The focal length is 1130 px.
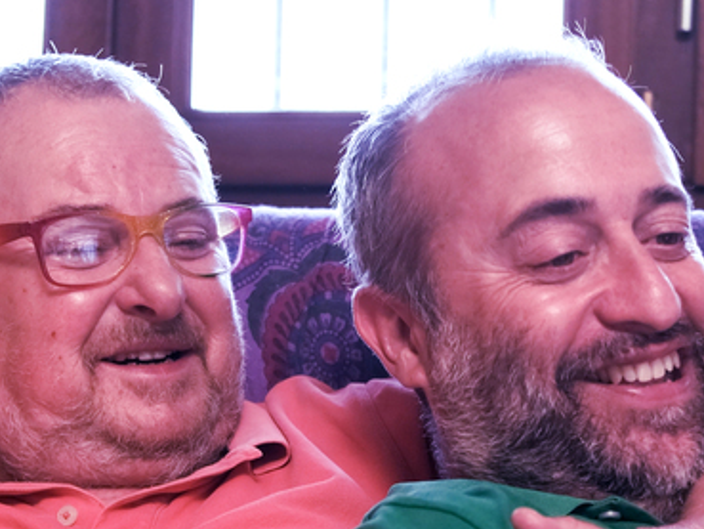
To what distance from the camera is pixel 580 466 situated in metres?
1.18

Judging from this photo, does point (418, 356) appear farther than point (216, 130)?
No

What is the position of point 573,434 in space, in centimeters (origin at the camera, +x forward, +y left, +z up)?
(117, -23, -18)

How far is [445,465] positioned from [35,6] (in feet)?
4.99

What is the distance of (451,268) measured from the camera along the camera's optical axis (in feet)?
4.17

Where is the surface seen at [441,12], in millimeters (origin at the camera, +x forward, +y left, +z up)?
(2301, -184, 514)

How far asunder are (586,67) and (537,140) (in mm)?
163

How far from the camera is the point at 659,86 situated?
6.85ft

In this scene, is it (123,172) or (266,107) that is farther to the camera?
(266,107)

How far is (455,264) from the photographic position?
4.16 feet

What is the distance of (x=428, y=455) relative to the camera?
153cm

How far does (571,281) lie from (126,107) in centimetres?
65

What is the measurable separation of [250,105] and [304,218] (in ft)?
2.20

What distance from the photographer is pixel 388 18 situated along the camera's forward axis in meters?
2.32

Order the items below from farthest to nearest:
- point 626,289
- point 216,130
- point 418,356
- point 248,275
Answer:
point 216,130 > point 248,275 > point 418,356 > point 626,289

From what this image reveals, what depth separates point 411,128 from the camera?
1374mm

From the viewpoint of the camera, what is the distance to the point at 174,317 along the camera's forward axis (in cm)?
144

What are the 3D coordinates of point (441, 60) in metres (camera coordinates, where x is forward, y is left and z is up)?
(1.45, -0.12, 0.26)

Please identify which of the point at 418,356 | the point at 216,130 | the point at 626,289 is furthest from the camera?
the point at 216,130

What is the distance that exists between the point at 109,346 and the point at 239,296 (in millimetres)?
293

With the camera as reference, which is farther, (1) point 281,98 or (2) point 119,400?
(1) point 281,98

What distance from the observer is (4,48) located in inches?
97.0

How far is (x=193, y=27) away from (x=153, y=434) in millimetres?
1115
